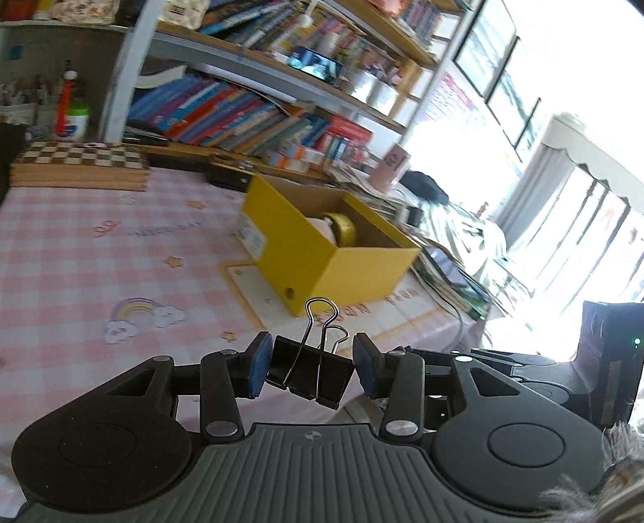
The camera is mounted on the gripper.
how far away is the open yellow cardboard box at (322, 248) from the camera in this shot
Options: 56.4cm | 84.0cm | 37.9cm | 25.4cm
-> 37.9cm
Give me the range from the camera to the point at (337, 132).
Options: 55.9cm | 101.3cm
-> 101.3cm
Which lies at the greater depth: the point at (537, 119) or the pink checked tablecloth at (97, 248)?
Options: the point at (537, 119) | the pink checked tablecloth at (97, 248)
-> the point at (537, 119)
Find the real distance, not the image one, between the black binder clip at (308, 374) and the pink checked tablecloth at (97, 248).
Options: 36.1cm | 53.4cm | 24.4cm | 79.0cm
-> 36.1cm
